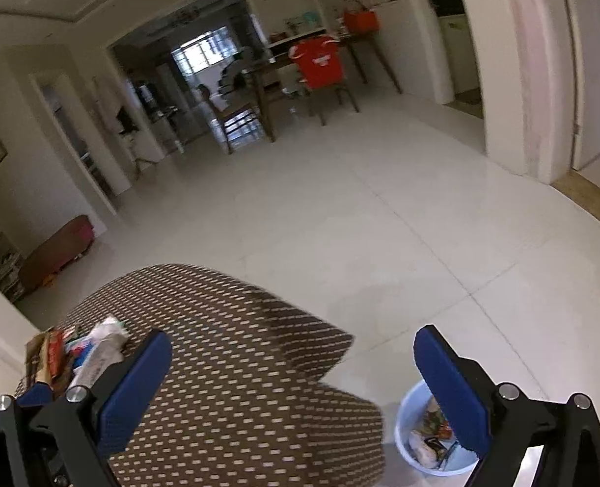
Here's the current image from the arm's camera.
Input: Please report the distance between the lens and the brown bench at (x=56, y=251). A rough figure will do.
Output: 238 cm
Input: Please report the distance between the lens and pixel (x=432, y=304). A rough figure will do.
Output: 97 cm
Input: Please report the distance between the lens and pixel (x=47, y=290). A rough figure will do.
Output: 236 cm
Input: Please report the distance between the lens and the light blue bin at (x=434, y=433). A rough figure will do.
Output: 61 cm
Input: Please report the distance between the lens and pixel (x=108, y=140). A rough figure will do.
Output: 326 cm
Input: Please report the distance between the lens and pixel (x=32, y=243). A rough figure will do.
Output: 245 cm
